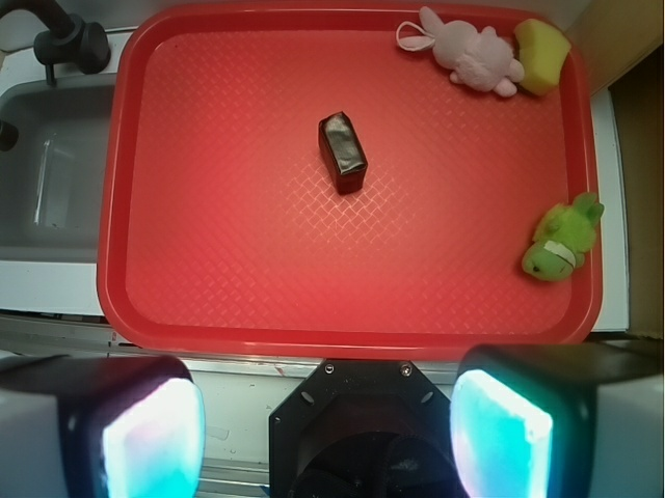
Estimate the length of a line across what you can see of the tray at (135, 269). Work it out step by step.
Physical size ≈ 38.9 cm
Opposite edges: (107, 171), (595, 187)
Size in pixels = √((595 - 107)² + (187 - 171)²) = 488 px
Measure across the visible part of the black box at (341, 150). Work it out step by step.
Physical size ≈ 6.0 cm
Opposite edges: (328, 117), (358, 191)
Size in pixels = √((358 - 328)² + (191 - 117)²) = 80 px
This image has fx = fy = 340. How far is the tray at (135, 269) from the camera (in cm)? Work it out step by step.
Depth = focal length × physical size / size in pixels = 340 × 38.9 / 488 = 27.1 cm
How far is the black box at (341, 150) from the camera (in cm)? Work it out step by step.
Depth = focal length × physical size / size in pixels = 340 × 6.0 / 80 = 25.5 cm
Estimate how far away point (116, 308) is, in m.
0.259
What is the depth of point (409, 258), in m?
0.268
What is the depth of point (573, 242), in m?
0.240
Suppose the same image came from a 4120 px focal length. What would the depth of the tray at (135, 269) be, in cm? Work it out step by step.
Depth = focal length × physical size / size in pixels = 4120 × 38.9 / 488 = 328.4 cm
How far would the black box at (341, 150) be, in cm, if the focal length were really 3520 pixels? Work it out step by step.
Depth = focal length × physical size / size in pixels = 3520 × 6.0 / 80 = 264.0 cm
